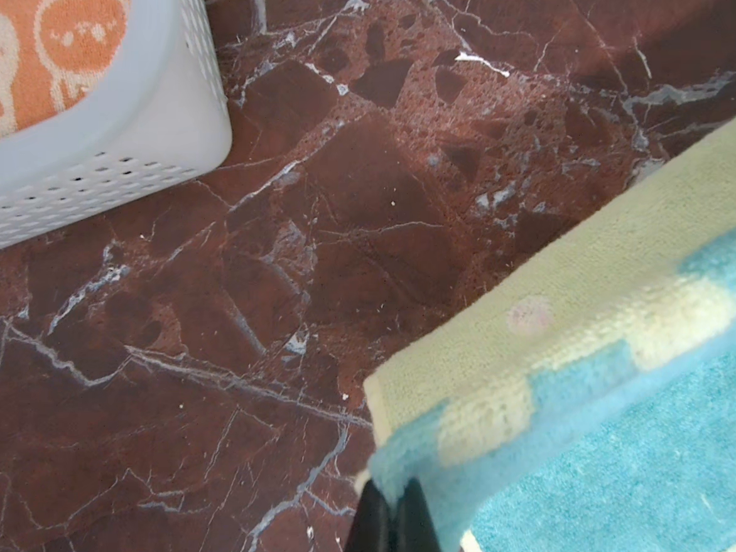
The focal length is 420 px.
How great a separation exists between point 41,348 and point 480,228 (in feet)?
0.77

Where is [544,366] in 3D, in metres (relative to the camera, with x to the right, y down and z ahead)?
(0.036, 0.017, 0.084)

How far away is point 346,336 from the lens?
0.20 m

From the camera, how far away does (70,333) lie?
23.6 centimetres

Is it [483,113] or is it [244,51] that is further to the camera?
[244,51]

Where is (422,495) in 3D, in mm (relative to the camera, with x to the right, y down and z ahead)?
(11, 42, 87)

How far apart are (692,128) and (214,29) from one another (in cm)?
24.2

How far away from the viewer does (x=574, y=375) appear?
8.1cm

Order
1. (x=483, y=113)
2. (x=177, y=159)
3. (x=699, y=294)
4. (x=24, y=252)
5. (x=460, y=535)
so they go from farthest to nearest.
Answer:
1. (x=24, y=252)
2. (x=483, y=113)
3. (x=177, y=159)
4. (x=460, y=535)
5. (x=699, y=294)

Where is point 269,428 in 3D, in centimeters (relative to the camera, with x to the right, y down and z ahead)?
(-4.6, 6.7, 20.7)

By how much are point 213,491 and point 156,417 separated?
45 millimetres

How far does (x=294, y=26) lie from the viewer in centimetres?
22.4

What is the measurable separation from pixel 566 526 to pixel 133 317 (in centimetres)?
22.2

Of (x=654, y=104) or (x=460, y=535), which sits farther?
(x=654, y=104)

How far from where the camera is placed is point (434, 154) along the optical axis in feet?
0.66

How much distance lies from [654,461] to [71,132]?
0.22 meters

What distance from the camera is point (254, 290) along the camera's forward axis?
0.705 ft

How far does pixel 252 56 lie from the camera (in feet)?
0.74

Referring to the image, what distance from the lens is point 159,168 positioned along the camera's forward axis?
0.17 meters

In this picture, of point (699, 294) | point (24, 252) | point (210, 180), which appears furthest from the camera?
point (24, 252)

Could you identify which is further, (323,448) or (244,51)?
(244,51)

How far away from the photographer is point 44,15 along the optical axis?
0.688 feet

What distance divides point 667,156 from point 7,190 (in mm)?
237
